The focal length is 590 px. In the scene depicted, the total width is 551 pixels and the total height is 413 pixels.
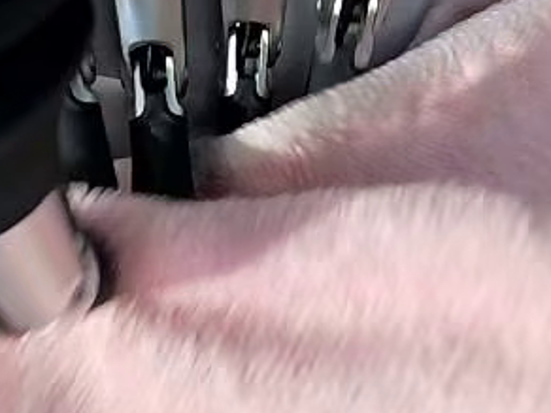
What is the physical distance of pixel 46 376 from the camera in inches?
3.25

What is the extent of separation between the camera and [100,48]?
108 millimetres

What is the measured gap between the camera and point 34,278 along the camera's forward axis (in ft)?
0.240

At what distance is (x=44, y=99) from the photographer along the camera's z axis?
0.193ft

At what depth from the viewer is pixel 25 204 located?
0.231 ft

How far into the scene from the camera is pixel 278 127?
121 millimetres

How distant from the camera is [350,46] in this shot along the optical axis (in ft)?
0.437

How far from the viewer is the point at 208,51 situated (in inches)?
4.95
